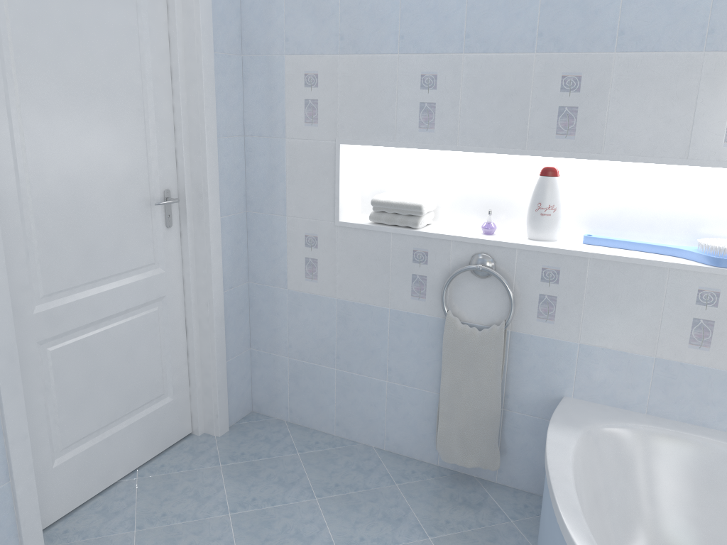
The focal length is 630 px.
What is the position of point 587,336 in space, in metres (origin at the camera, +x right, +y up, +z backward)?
(0.81, -0.23, -2.27)

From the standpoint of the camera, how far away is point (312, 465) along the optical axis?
267 cm

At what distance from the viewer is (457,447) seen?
2.51m

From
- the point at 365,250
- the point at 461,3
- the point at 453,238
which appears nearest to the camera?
the point at 461,3

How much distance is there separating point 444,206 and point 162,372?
4.52 feet

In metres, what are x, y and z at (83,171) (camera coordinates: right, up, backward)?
(-0.97, 0.35, -2.17)

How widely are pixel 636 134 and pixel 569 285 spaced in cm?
56

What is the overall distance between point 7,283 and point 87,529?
38.5 inches

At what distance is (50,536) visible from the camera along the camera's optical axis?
2210 millimetres

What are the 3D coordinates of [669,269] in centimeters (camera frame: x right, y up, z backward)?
(102, 1, -209)

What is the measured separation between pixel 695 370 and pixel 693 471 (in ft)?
1.09

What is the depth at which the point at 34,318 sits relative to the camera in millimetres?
2082

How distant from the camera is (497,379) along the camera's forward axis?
2399mm

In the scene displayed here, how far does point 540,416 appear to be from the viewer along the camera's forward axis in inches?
95.3

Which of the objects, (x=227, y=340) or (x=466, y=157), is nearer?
(x=466, y=157)

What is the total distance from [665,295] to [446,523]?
113 centimetres

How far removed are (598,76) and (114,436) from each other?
2.20m

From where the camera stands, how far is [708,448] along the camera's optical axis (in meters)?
2.09

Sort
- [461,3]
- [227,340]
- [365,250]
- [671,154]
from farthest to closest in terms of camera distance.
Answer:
[227,340] → [365,250] → [461,3] → [671,154]

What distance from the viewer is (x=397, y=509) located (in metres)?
2.40

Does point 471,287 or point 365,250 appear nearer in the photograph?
point 471,287

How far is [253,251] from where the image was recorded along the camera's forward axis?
2875 mm
